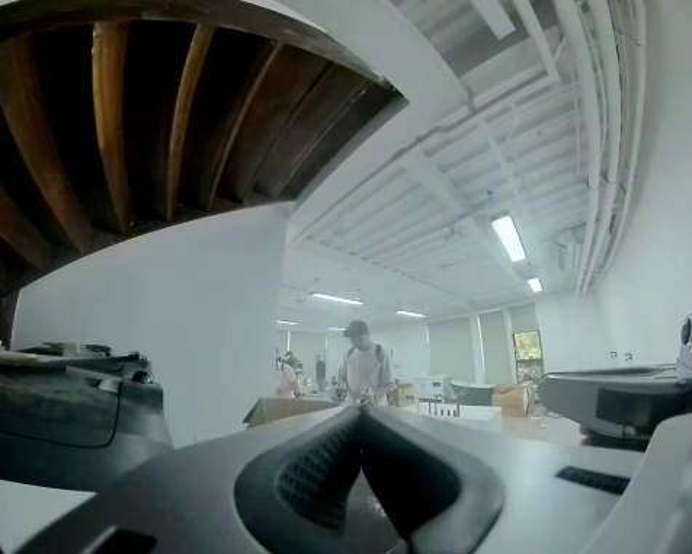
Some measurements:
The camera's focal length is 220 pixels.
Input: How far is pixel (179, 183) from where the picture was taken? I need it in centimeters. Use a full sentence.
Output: Along the camera's viewing axis, pixel (179, 183) is 119.2 cm out.
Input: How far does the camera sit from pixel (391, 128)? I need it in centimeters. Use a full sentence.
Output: In this image, the depth of pixel (391, 128) is roughly 120.5 cm.
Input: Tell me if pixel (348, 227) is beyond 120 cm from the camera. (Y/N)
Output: Y
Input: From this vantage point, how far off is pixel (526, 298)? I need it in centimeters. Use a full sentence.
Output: From the lens, pixel (526, 298) is about 383.9 cm away.
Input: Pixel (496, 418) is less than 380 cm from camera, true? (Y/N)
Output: Y
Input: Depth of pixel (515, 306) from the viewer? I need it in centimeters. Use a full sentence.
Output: The z-distance from the camera to pixel (515, 306) is 396.5 cm.
